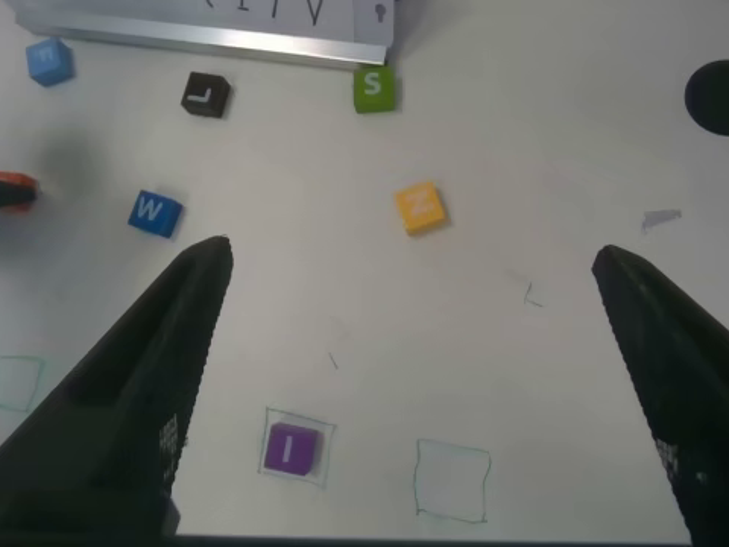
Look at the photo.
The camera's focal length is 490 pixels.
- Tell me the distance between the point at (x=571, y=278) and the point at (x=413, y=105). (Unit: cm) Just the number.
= 17.5
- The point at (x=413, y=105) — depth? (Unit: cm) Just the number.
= 38.1
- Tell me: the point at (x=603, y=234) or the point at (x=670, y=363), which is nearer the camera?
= point at (x=670, y=363)
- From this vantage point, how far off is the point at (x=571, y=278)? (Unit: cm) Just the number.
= 34.3
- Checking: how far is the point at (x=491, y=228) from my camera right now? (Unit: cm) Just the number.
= 35.7
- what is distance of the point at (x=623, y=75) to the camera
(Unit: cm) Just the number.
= 36.3
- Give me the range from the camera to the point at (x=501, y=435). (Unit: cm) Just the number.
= 33.2
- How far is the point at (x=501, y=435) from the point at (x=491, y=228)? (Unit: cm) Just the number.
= 14.5
